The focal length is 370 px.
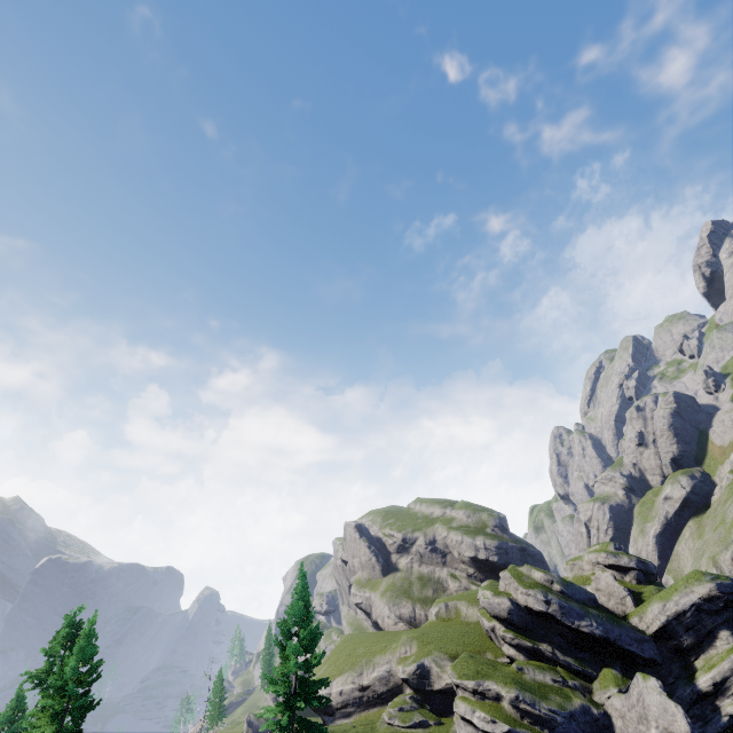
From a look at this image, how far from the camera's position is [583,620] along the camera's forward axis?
4206 cm

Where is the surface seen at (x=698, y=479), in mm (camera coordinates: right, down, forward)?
(67456, 22951, 74562)

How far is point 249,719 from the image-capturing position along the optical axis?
63094 mm

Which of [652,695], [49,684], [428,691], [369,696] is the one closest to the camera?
[49,684]

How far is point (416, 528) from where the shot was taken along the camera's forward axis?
79125mm

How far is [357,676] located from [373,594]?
21612 millimetres

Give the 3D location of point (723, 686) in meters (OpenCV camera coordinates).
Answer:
(35.99, 32.29, 36.97)

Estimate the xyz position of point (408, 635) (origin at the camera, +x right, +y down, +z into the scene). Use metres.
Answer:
(6.04, 38.79, 52.94)

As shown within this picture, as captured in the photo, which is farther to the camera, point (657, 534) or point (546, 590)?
point (657, 534)

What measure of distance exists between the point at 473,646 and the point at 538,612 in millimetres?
10888

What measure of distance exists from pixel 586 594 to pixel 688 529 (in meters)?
41.6

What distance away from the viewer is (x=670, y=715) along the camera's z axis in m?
32.9

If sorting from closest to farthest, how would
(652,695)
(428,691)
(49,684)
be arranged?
1. (49,684)
2. (652,695)
3. (428,691)

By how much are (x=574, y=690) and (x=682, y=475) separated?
2321 inches

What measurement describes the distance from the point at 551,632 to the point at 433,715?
1682 cm

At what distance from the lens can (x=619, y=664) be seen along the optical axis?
41.5 meters

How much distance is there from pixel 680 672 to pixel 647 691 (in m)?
8.91

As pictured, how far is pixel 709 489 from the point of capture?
73.8 m

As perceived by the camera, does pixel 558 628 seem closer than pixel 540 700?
No

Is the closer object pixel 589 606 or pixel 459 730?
pixel 459 730

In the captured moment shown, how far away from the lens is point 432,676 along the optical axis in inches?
1812

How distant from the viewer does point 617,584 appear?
4728 cm

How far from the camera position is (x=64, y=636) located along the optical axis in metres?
31.7
